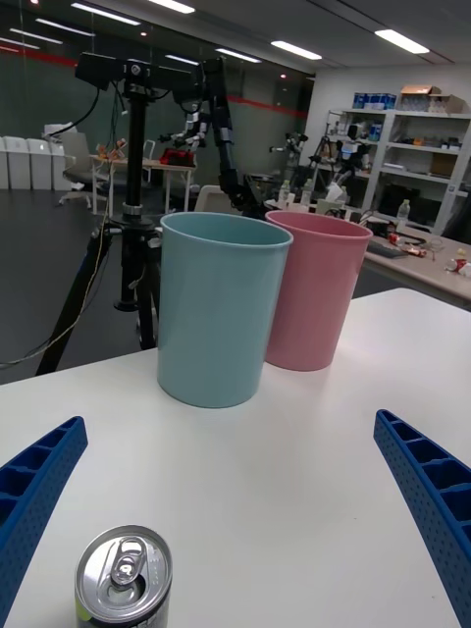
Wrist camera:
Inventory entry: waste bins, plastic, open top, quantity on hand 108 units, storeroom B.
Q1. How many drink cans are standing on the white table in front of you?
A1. There is one drink can on the white table.

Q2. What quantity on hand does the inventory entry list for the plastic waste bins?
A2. 108 units

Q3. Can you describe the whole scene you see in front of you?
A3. I'm looking over a white tabletop with a small metal drink can near me and two tall, open containers standing side by side farther back, and my blue gripper fingers show at both edges. Behind the table is a large room with a black tripod-like stand, desks, chairs and white shelves. Strip lights run across the ceiling.

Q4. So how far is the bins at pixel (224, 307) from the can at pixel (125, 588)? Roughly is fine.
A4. Roughly 28 centimeters

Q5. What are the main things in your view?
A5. I can see a drink can, a light blue bin, a pink bin, a white table, a black stand, desks, chairs, shelves and my blue gripper fingers.

